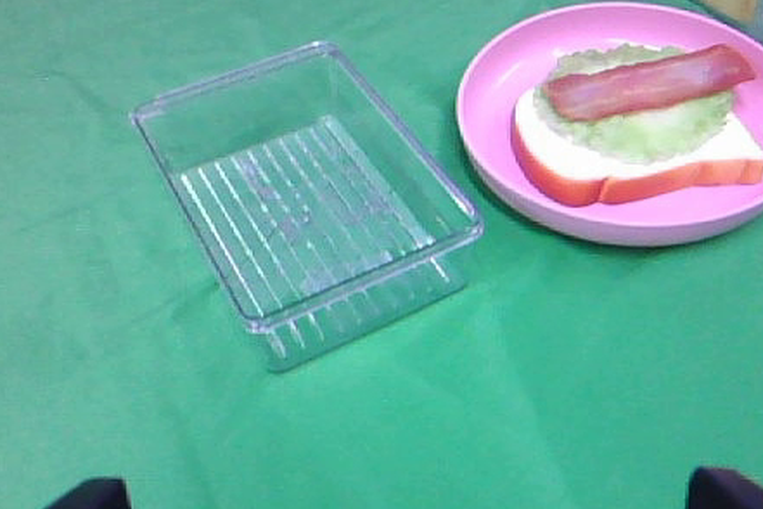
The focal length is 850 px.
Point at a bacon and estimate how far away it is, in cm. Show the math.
Location: (663, 82)
Opposite edges: (551, 103), (748, 64)
Span in pixels = sqrt((748 - 551)**2 + (103 - 64)**2) = 201 px
Actual span ~ 12.7 cm
Depth = focal length * actual span / span in pixels = 850 * 12.7 / 201 = 53.7 cm
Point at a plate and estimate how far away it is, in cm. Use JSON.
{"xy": [518, 59], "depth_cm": 57.3}
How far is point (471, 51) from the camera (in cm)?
61.1
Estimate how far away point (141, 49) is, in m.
0.627
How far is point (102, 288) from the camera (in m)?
0.482
